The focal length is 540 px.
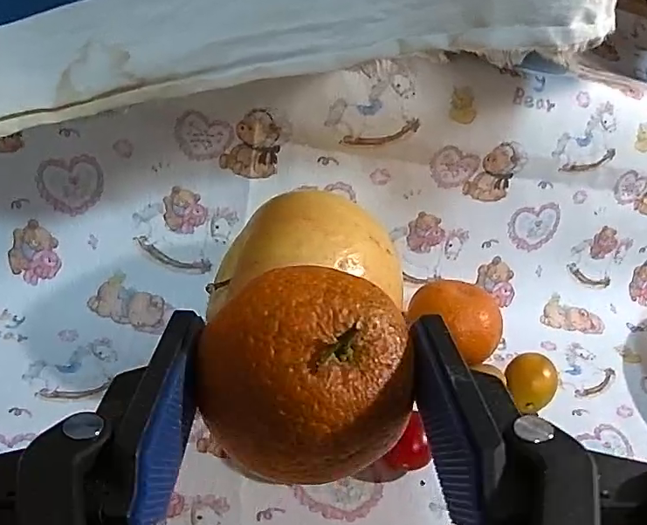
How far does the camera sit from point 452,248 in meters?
0.31

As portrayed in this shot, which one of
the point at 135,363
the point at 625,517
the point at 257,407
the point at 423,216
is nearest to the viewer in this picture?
the point at 625,517

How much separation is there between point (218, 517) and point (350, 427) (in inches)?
4.35

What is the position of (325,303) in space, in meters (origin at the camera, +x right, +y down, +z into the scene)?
(0.000, 0.008, 0.107)

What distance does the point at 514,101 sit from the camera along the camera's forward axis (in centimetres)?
26.2

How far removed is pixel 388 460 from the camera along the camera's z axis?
0.20 metres

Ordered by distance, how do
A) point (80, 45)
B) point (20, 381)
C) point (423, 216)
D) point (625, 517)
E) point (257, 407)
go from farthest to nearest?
1. point (423, 216)
2. point (20, 381)
3. point (80, 45)
4. point (257, 407)
5. point (625, 517)

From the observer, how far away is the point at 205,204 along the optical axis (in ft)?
0.88

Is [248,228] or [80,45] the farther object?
[248,228]

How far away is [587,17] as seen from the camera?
0.15m

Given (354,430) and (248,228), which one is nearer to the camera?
(354,430)

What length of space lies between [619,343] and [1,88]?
0.36 m

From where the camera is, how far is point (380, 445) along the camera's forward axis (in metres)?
0.11

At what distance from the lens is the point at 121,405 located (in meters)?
0.09

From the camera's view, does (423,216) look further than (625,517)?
Yes

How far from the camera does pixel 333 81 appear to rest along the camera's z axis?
243 mm

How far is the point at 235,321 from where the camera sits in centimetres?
10.6

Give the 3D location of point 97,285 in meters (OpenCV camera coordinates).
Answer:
(-0.119, 0.015, 0.267)

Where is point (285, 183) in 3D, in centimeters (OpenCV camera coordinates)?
(-1.9, -4.0, 27.0)

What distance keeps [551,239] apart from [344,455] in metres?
0.26

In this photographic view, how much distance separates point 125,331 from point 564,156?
0.849 ft

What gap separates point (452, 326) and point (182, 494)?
142 mm

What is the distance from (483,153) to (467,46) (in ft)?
0.39
